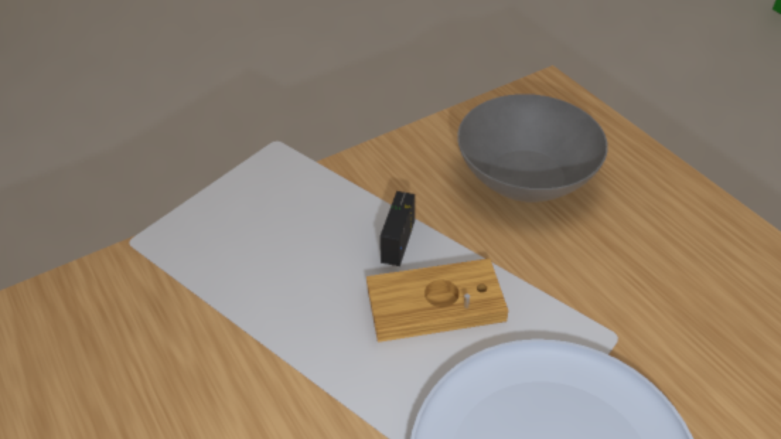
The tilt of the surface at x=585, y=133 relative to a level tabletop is 60 degrees.
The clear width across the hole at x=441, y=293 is 3.3 cm.
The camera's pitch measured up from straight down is 45 degrees.
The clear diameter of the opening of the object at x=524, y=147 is 15.8 cm.
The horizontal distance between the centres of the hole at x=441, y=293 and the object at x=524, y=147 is 20.9 cm.
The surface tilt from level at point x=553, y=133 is 50 degrees.
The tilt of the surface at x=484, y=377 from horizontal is 20 degrees.
